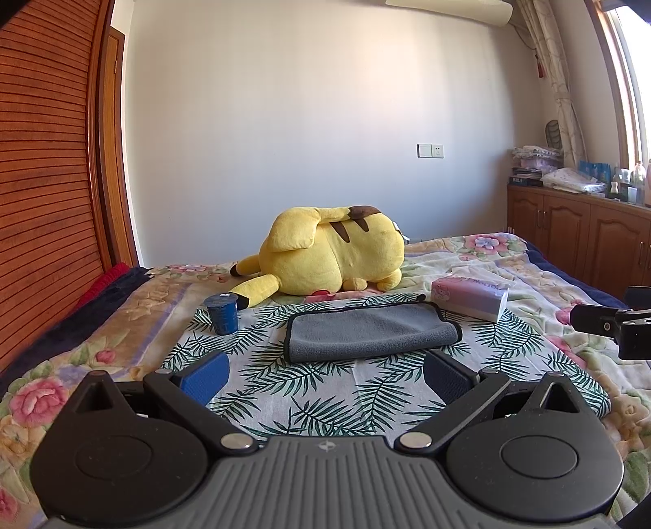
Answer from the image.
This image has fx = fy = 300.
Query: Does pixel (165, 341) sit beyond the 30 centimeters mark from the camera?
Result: Yes
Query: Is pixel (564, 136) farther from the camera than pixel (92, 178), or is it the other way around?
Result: Pixel (564, 136)
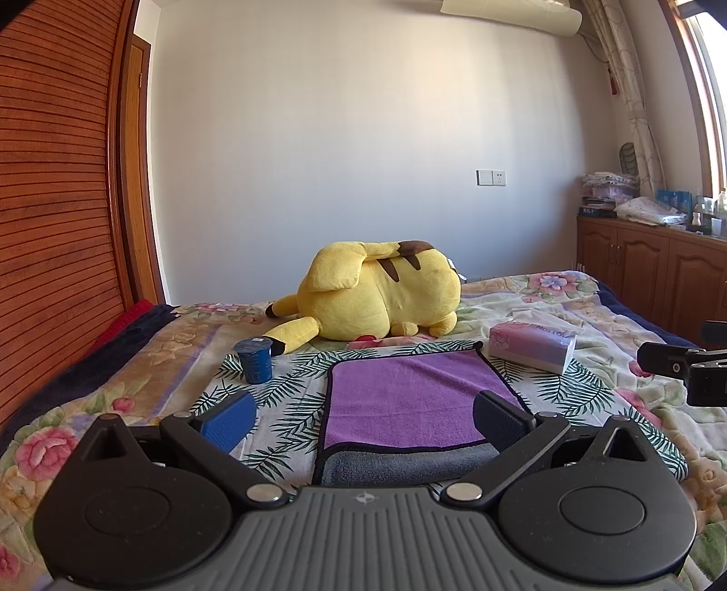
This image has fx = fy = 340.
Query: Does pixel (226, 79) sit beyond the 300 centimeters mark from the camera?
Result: No
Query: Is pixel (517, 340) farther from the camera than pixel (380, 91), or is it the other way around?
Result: Pixel (380, 91)
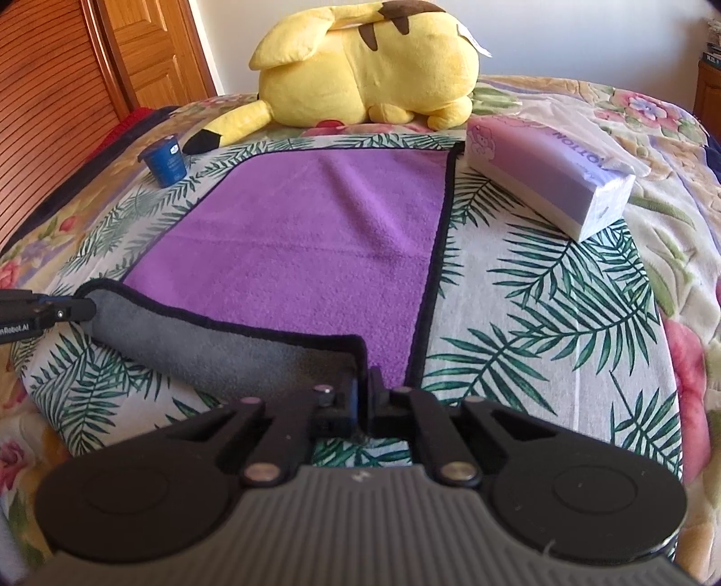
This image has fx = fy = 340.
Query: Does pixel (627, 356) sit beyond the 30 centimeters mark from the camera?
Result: No
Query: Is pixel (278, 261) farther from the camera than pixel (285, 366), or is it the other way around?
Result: Pixel (278, 261)
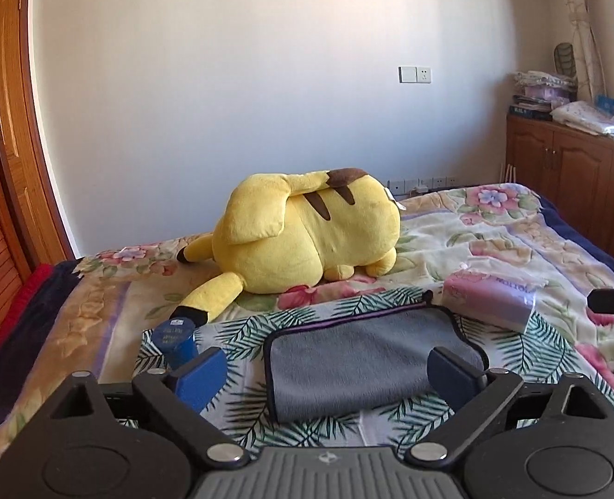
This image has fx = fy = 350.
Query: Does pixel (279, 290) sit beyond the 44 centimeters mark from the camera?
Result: Yes
